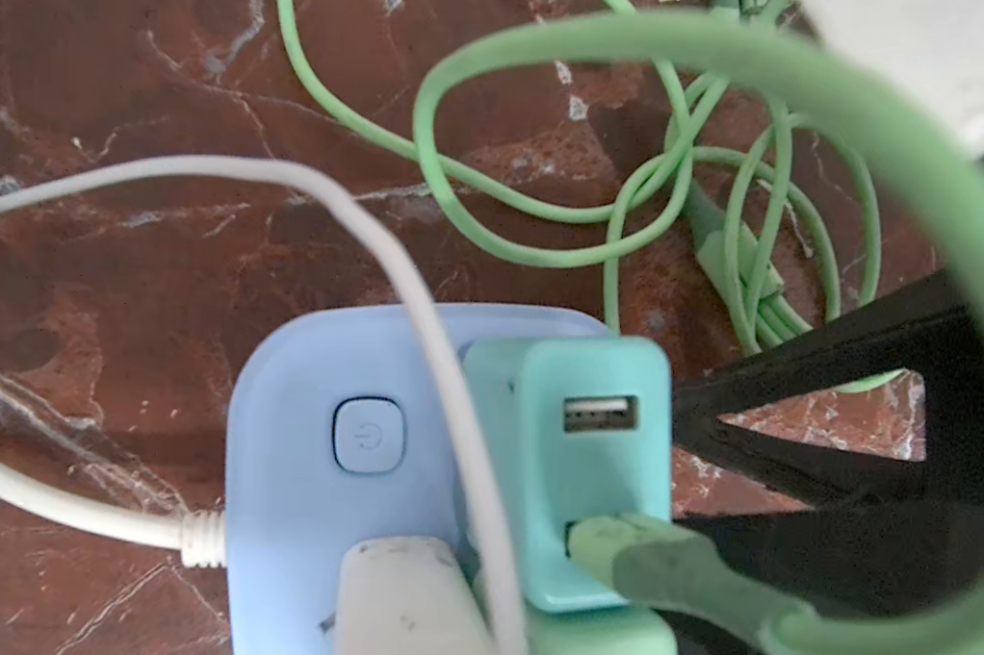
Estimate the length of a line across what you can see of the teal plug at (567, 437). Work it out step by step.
Physical span ≈ 4.0 cm
Endpoints: (566, 339), (571, 610)
Span in pixels = √((571 − 566)² + (610 − 339)²) = 271 px
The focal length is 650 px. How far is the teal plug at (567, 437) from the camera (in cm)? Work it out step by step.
Depth = focal length × physical span / span in pixels = 650 × 4.0 / 271 = 9.6 cm
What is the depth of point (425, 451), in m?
0.14
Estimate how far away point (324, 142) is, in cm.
16.6
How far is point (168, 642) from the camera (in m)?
0.17
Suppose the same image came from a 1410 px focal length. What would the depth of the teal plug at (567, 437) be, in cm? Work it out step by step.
Depth = focal length × physical span / span in pixels = 1410 × 4.0 / 271 = 20.8 cm
